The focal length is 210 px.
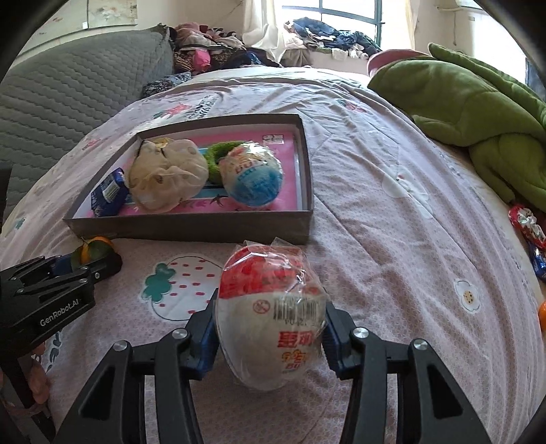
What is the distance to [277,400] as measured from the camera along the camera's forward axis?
0.09 meters

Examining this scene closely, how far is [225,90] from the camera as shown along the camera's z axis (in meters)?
0.51

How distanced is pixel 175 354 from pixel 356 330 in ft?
0.23

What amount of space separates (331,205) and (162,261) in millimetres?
159

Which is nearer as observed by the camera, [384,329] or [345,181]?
[384,329]

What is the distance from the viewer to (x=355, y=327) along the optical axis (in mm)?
80

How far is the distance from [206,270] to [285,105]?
398 millimetres

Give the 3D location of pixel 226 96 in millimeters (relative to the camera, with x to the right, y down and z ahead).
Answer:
(-119, -383, 459)

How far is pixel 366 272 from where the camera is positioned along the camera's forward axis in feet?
0.47

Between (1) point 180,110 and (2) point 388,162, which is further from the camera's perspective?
(1) point 180,110

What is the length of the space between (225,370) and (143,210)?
0.446 feet

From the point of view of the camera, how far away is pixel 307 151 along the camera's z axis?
20.0 cm

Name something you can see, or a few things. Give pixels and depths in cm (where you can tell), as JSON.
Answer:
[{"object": "green blanket", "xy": [470, 92]}, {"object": "small orange", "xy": [541, 313]}, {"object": "tangerine", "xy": [93, 249], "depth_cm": 13.5}, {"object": "box", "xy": [191, 229], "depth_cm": 16.0}, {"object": "red-and-white wrapped egg", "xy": [271, 317], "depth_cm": 7.2}]

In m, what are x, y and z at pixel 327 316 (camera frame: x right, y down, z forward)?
(0.025, 0.035, 0.087)

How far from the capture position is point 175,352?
62 mm

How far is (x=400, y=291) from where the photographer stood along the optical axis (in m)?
0.12

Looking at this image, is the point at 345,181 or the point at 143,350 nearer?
the point at 143,350

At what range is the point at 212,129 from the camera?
0.986 feet
